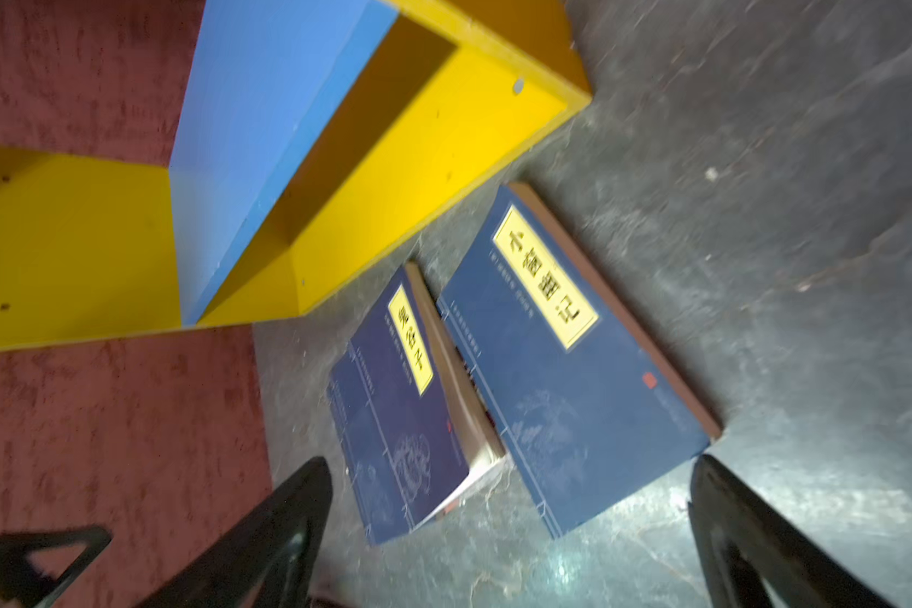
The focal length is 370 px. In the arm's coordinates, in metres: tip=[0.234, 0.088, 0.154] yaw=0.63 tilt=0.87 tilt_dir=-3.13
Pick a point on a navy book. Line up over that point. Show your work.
Navy book: at (600, 418)
Spot straight below the gripper: (678, 372)
Gap right in the picture ≈ -0.040 m
Gap up in the picture ≈ -0.030 m
Picture right, in the arm's axes = (cos(yaw), sin(yaw)) = (cos(0.63), sin(0.63)) = (0.808, 0.589)
Picture up, in the arm's axes = (-sin(yaw), cos(yaw)) = (-0.589, 0.808)
Move = gap right × picture right + gap up × picture up = -0.040 × (0.808, 0.589) + (-0.030) × (-0.589, 0.808) = (-0.015, -0.048) m
New position = tip + move = (0.234, 0.088) + (-0.015, -0.048) = (0.219, 0.040) m
Length of the move = √((-0.015)² + (-0.048)²) = 0.050 m
Lined up to begin with (within 0.02 m)? 0.050 ≥ 0.02, so no
